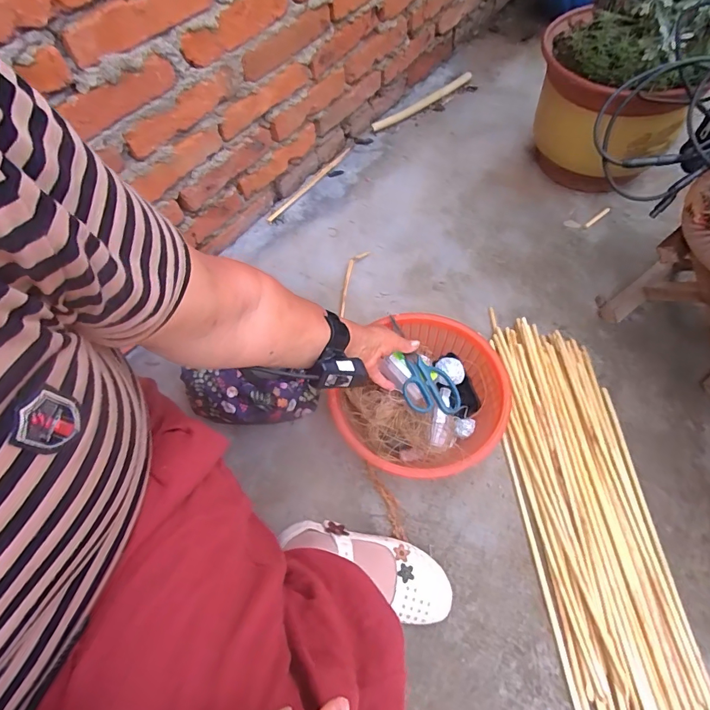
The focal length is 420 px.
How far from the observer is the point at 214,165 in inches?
31.97

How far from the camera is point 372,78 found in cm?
105.9

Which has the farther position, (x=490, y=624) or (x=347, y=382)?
(x=490, y=624)

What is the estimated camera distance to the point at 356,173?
1.06 meters

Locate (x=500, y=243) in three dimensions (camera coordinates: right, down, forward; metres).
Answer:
(0.315, -0.240, 0.919)

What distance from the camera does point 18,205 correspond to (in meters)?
0.17

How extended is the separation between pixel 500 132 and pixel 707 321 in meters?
0.66

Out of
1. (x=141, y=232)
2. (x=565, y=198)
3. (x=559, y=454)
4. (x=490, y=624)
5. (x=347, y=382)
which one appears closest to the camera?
(x=141, y=232)

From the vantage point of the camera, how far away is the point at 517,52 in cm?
131.1

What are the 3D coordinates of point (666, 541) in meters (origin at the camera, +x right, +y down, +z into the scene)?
(0.452, 0.271, 0.616)

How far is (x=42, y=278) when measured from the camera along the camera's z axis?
18.6 cm

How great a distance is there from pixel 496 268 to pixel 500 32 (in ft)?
3.29

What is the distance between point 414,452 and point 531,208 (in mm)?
650

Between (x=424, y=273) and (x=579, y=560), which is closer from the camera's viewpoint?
(x=579, y=560)

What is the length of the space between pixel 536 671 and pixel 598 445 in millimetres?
325

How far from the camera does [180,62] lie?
661 mm

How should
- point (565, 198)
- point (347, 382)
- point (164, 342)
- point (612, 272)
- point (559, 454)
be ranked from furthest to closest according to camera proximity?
point (565, 198)
point (612, 272)
point (559, 454)
point (347, 382)
point (164, 342)

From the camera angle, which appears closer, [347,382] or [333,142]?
[347,382]

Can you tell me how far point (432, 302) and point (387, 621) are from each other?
0.61 metres

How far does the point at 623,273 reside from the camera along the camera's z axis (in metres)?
0.85

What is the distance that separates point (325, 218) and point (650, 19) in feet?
2.15

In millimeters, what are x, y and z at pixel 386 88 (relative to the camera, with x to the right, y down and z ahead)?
(85, -710, 1134)

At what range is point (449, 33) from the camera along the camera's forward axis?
1247mm
